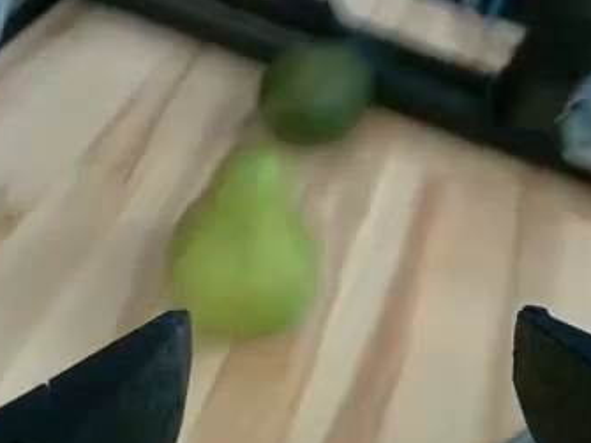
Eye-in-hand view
the fruit located at column 316, row 87 span across: 3 inches
camera-to-fruit located at column 316, row 87 distance: 14 inches
estimated depth of the pear located at column 240, row 249: 10 inches
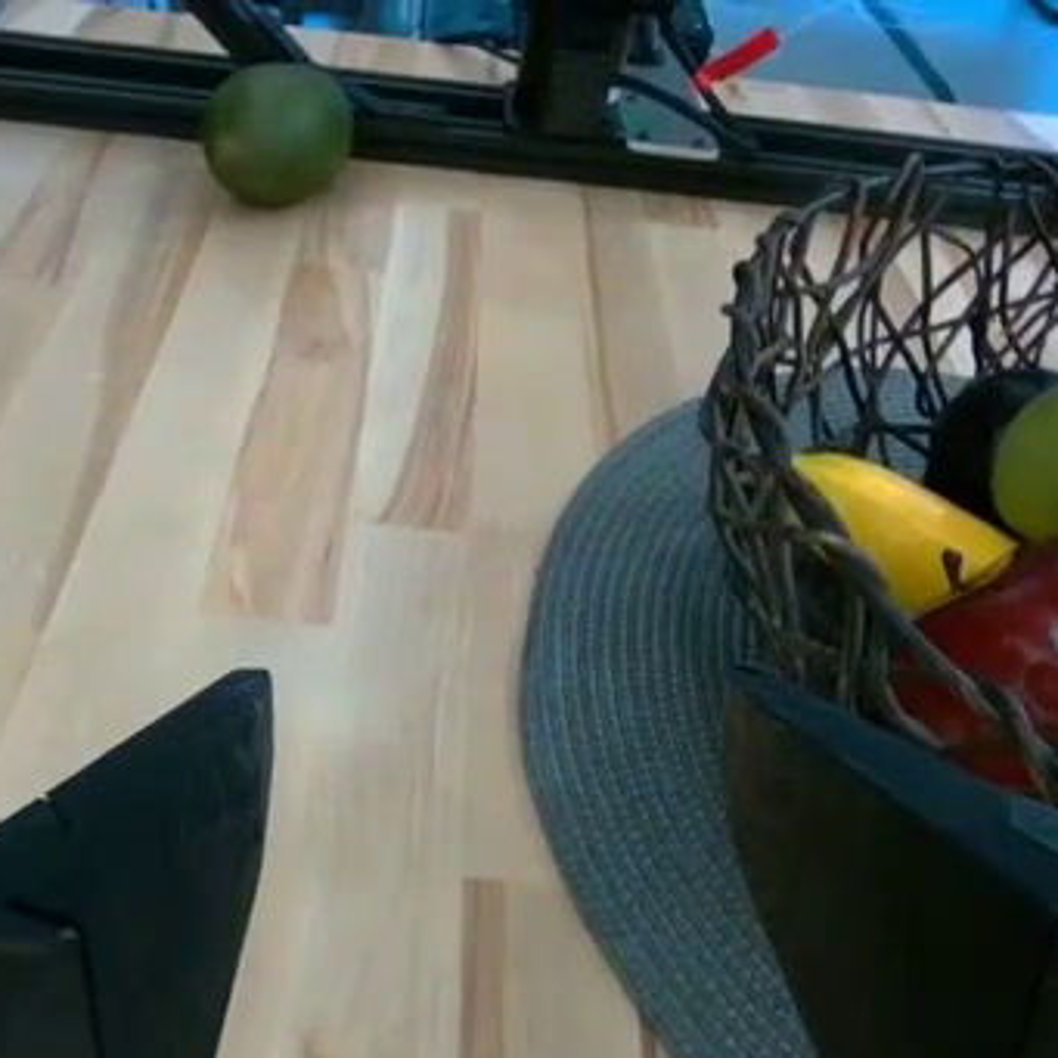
camera-to-yellow banana located at column 907, row 525 distance: 12 inches
estimated depth of the fruit located at column 280, row 110: 19 inches
